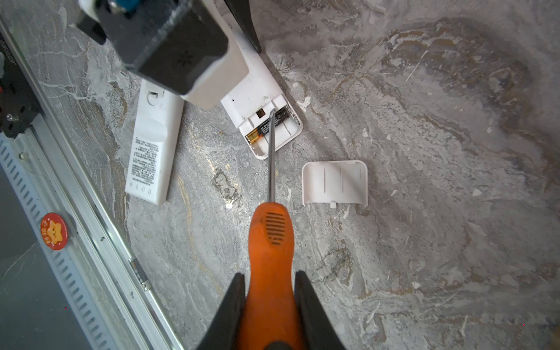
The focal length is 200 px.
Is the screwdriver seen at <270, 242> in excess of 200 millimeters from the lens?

no

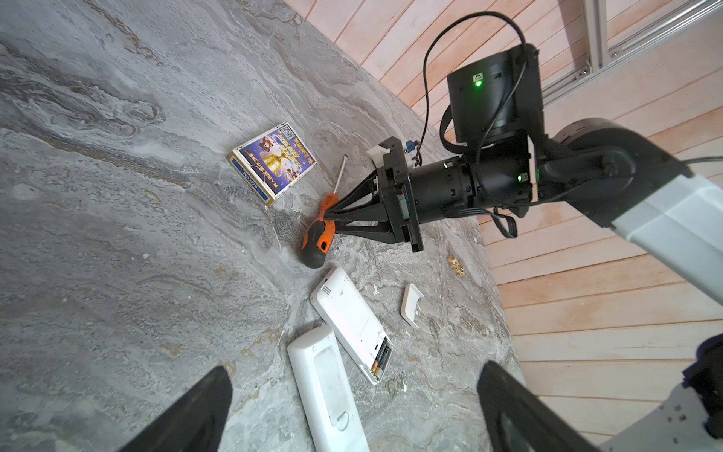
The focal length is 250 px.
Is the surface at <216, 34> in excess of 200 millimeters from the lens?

yes

